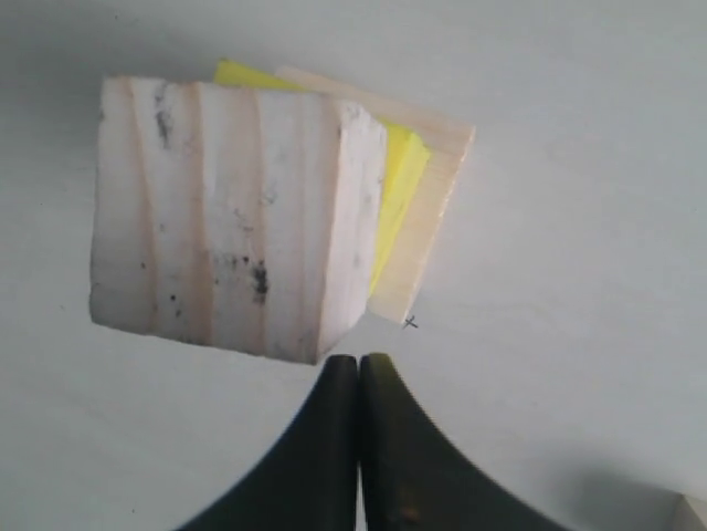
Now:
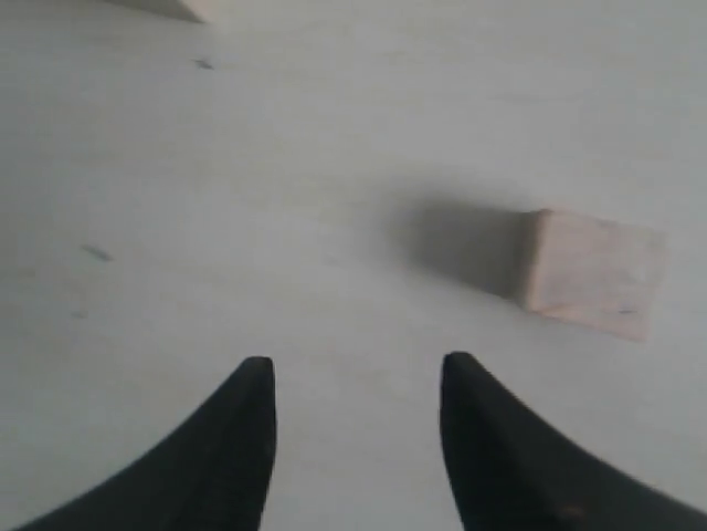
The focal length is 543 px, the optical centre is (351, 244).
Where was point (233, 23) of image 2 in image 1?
[419, 291]
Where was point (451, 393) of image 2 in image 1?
on the gripper
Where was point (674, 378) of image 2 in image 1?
out of view
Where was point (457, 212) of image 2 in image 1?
[612, 481]
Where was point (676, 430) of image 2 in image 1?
out of view
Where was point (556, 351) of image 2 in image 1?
out of view
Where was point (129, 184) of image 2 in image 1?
hidden
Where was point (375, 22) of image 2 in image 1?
[549, 308]
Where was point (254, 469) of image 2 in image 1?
on the gripper
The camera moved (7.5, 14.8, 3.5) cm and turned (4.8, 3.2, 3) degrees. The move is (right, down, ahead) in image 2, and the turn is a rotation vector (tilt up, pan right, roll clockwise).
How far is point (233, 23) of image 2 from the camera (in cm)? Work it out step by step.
Same point in image 1: (419, 291)
Lens distortion: small
With the camera's turn undone = (419, 291) rotated by (-4.8, -3.2, -3) degrees = (392, 334)
Disparity in y = 334 − 23 = 311 px
Pixels from centre = 334 − 244 = 90 px
Depth = (focal length × move down − pixels from centre × move ahead) / disparity = (543 × 14.8 − 90 × 3.5) / 311 = (8036.4 − 315) / 311 = 7721.4 / 311 = 24.8 cm
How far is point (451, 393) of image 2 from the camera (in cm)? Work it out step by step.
Same point in image 1: it moves with the camera, so can't triangulate
Estimated depth ≈ 10.9 cm
